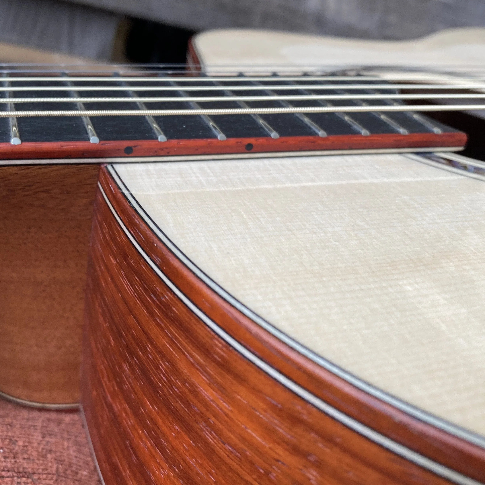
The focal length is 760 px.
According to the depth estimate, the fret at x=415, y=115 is 25.0cm from the camera.
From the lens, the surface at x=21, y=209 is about 20.8cm away.
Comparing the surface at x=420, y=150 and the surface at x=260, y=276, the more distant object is the surface at x=420, y=150.
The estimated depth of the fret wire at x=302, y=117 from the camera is 23.5cm.
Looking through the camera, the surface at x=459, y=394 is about 15.0cm away.
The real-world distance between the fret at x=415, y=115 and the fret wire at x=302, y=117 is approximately 4.2cm.
